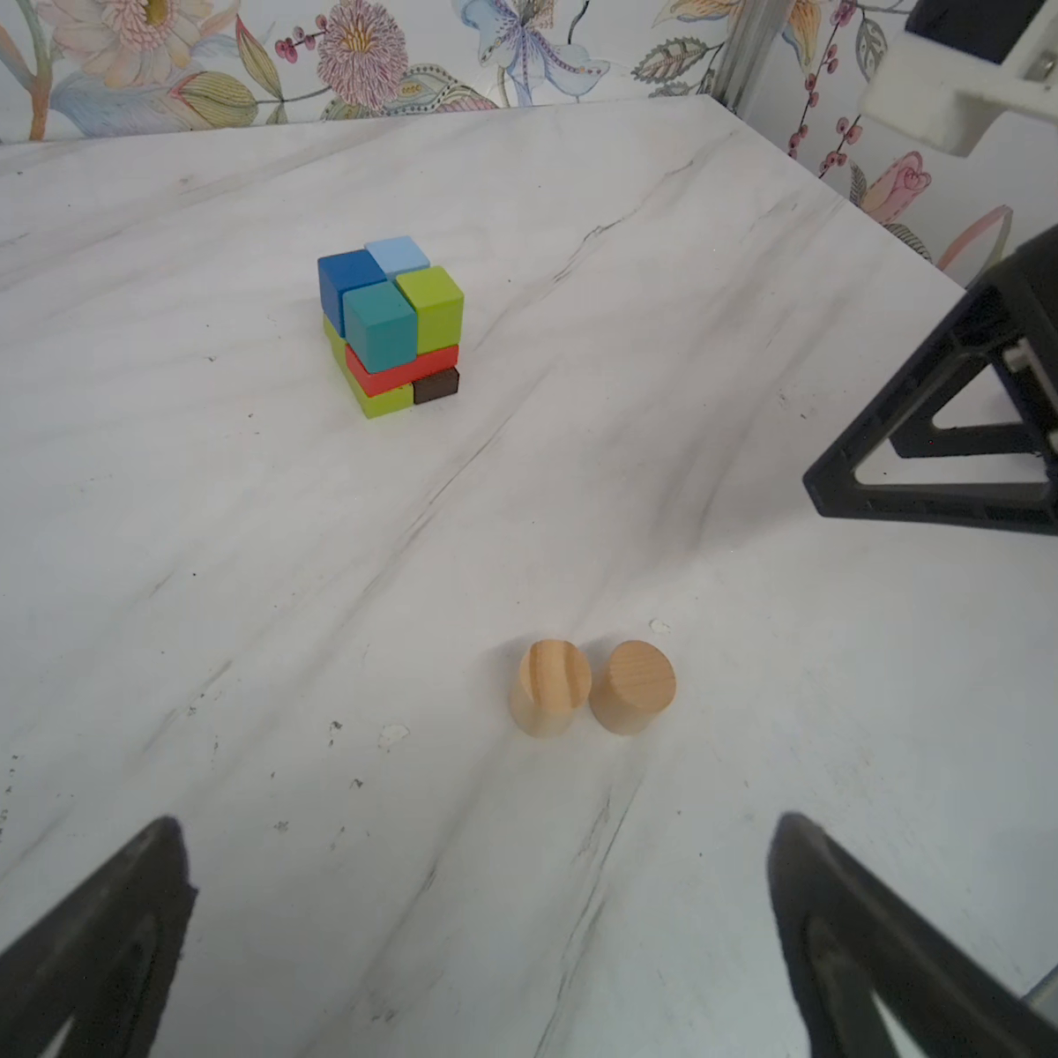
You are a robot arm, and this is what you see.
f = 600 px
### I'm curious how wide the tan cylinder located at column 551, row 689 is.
29 mm

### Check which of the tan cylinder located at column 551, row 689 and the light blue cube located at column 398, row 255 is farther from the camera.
the light blue cube

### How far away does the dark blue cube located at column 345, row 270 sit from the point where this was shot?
331 mm

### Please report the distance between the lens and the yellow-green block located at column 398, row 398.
353 mm

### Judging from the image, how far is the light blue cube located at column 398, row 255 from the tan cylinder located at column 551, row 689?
243 mm

